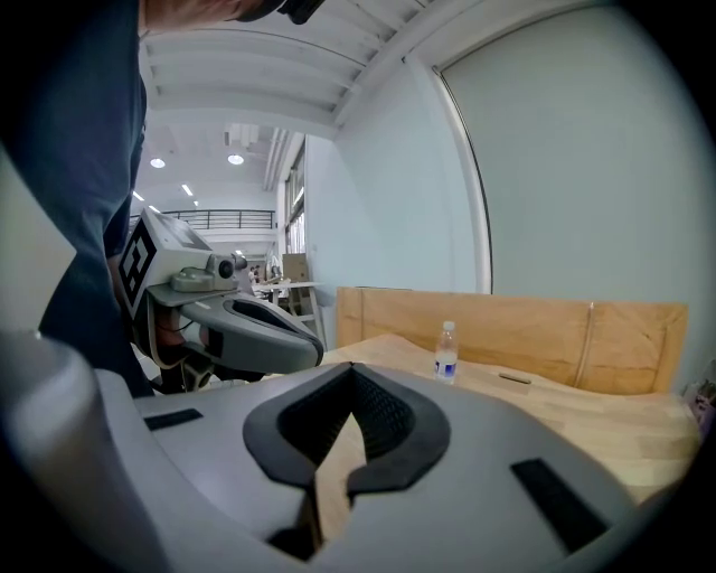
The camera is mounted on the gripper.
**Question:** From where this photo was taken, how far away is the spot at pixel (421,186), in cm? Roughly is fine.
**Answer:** About 85 cm

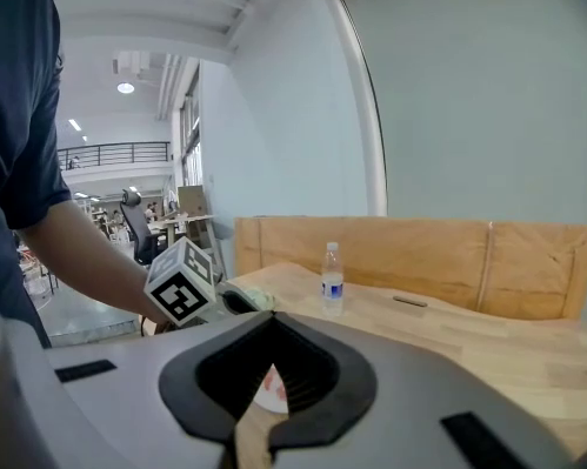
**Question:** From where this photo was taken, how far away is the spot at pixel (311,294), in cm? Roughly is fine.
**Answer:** About 68 cm

